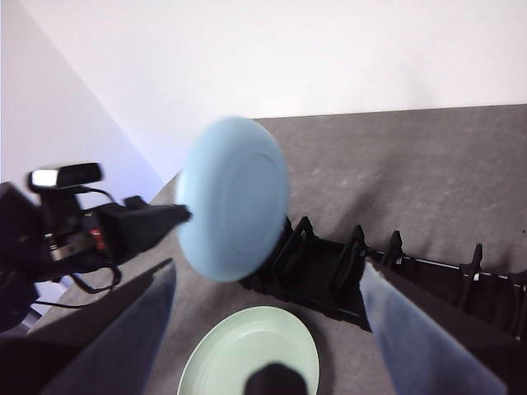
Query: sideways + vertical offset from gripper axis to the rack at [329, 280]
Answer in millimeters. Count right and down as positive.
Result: +81, +212
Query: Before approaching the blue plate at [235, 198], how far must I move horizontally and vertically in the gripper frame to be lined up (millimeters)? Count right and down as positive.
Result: -38, +77
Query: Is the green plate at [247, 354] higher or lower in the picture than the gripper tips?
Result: lower
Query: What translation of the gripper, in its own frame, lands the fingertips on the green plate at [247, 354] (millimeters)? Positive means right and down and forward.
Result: -31, +326, +294
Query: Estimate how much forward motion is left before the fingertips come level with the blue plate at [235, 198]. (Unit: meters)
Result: 0.263
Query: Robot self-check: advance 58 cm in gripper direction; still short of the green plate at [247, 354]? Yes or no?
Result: no
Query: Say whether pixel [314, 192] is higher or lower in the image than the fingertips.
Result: higher
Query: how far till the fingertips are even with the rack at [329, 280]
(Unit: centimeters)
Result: 30.6
